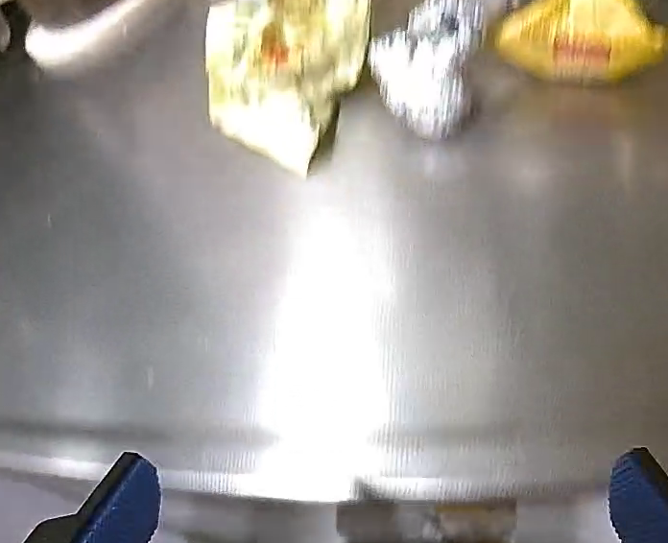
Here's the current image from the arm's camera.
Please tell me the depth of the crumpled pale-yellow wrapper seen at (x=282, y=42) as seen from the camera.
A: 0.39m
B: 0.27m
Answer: B: 0.27m
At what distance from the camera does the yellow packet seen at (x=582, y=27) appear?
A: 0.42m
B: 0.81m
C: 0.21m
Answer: C: 0.21m
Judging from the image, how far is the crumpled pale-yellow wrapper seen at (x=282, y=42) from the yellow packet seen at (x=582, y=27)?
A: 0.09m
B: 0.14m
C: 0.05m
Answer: B: 0.14m
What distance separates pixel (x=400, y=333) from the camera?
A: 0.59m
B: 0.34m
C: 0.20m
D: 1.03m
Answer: C: 0.20m
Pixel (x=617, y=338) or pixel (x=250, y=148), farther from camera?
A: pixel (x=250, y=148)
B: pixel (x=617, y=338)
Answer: A: pixel (x=250, y=148)
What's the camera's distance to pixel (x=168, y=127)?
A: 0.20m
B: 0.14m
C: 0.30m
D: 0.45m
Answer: C: 0.30m
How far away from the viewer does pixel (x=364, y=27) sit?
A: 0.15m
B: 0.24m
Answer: B: 0.24m
